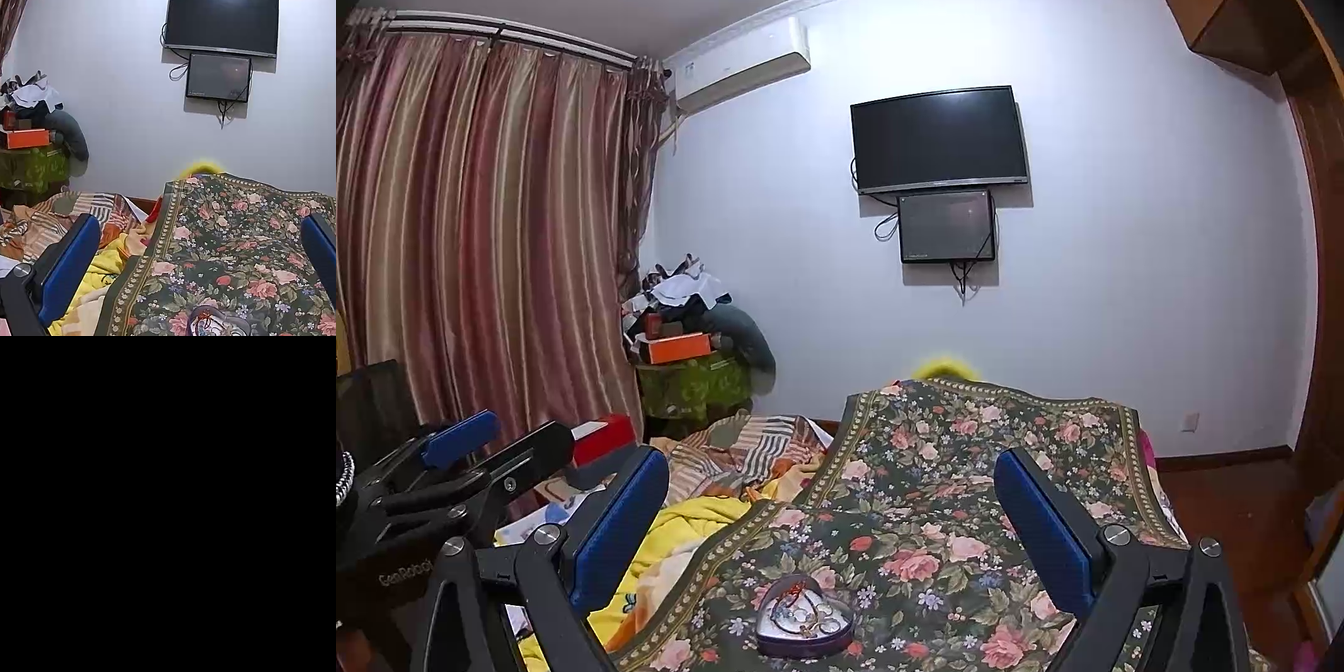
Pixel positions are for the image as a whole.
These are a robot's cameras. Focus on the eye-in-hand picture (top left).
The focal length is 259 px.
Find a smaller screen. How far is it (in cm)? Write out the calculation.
Pixel: (218, 77)
Opposite edges: (187, 74), (250, 80)
Span in pixels = sqrt((250 - 187)^2 + (80 - 74)^2) = 63 px
Physical span: about 39.4 cm
Depth = focal length * physical span / span in pixels = 259 * 39.4 / 63 = 162.0 cm
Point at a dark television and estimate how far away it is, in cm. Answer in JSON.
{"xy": [221, 22], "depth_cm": 153.6}
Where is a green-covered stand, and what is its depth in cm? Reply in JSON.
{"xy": [31, 168], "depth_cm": 133.1}
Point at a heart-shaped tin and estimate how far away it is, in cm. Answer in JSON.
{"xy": [217, 334], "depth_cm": 31.5}
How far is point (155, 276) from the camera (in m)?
0.47
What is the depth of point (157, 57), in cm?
165.5
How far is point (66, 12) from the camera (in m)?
1.63
